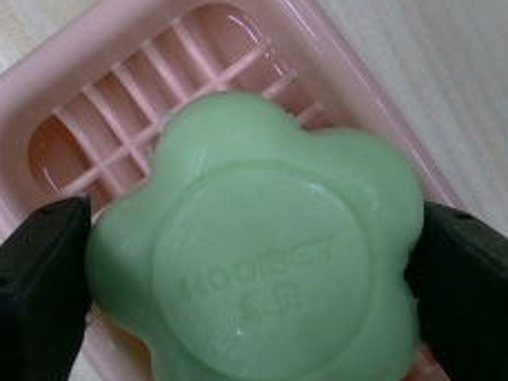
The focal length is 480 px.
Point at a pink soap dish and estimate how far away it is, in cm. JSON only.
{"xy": [211, 25], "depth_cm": 11.2}
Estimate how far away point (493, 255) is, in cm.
7.1
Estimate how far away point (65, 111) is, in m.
0.112
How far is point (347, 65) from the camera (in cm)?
10.1
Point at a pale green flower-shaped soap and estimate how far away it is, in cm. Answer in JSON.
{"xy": [247, 255], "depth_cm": 6.9}
